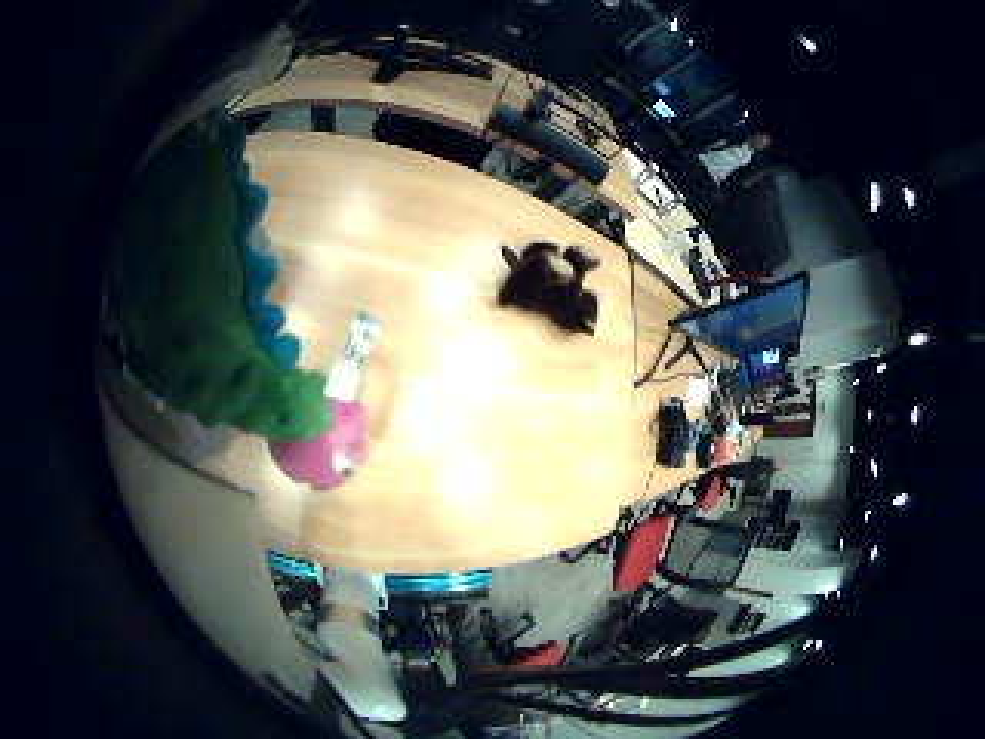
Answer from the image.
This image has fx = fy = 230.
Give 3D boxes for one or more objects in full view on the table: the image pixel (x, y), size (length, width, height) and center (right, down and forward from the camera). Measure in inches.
- dark brown plush toy: [549, 281], [7.3, 3.0, 5.4], [3.7, -5.1, 13.5] in

